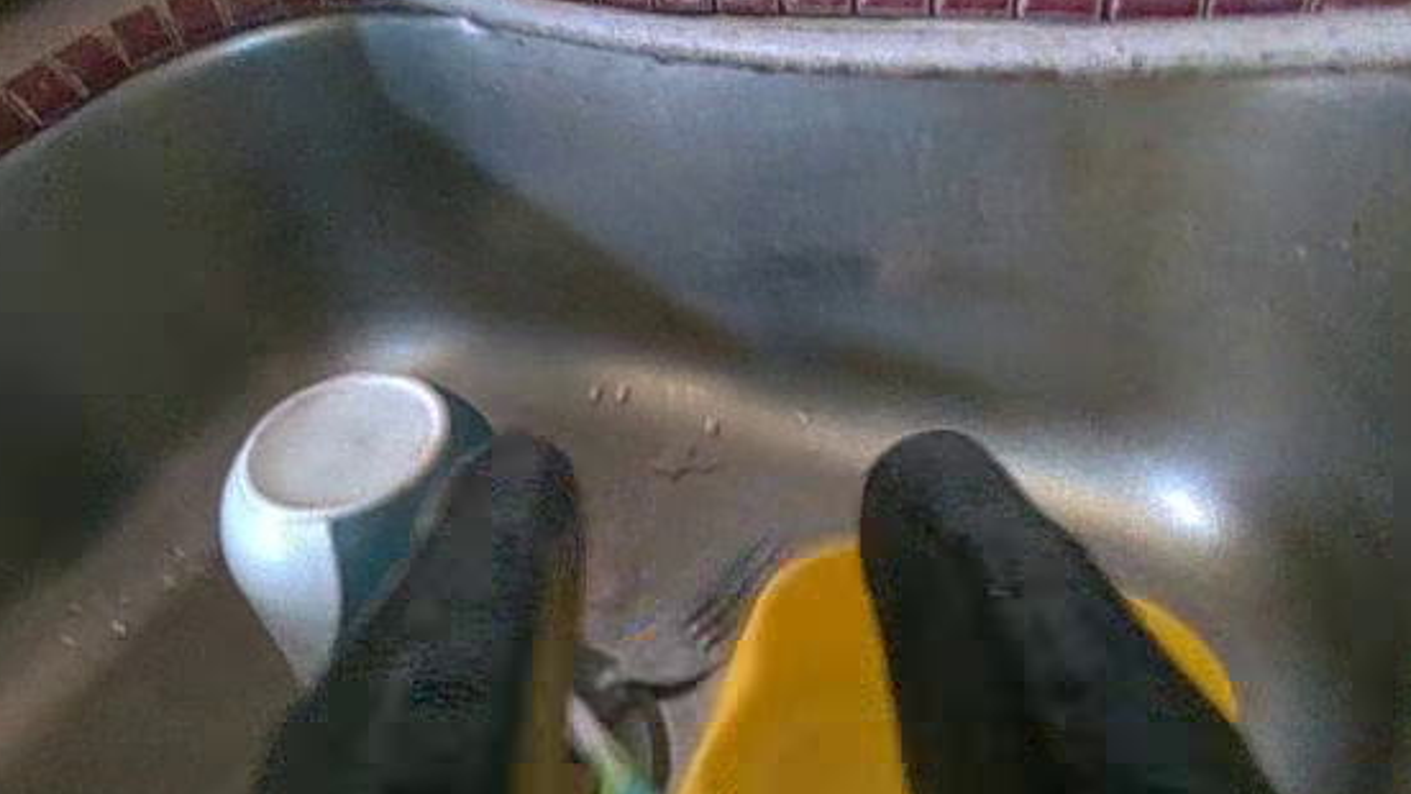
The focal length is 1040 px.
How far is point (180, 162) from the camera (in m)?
0.35
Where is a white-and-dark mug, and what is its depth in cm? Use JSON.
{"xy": [334, 475], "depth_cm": 25.3}
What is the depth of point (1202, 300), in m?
0.22
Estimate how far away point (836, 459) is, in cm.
31.8
